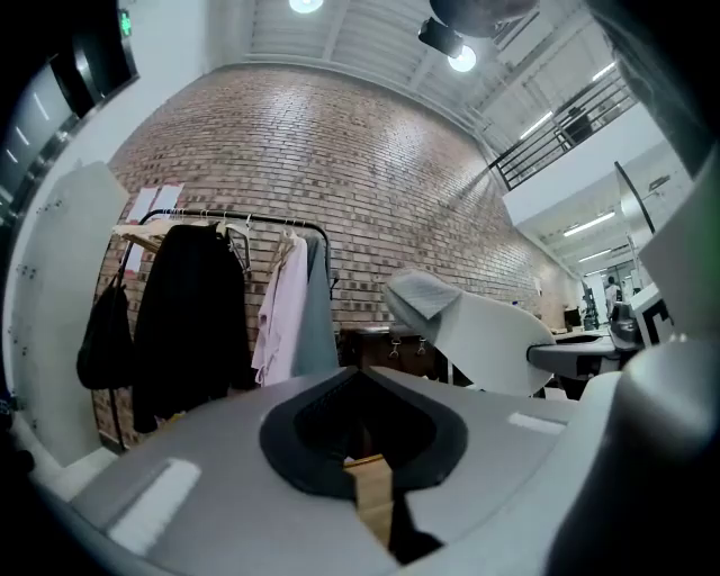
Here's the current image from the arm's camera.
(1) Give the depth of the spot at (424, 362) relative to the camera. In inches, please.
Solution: ~21.7 inches
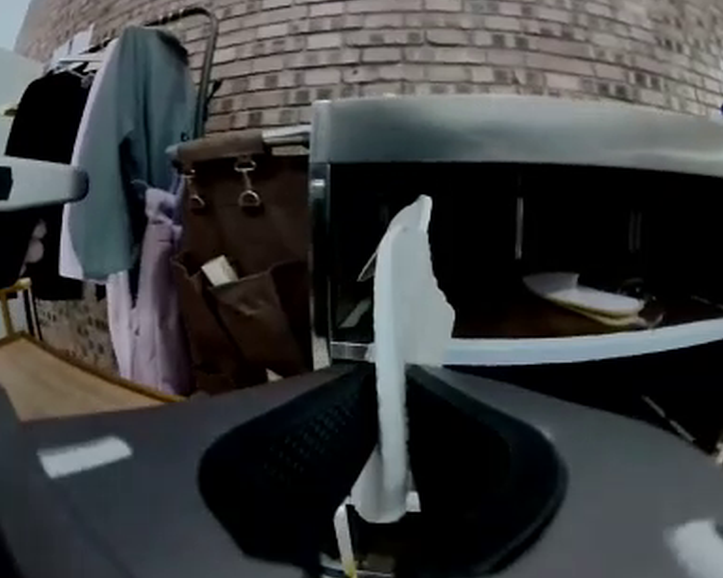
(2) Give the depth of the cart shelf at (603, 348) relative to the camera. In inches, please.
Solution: ~12.5 inches
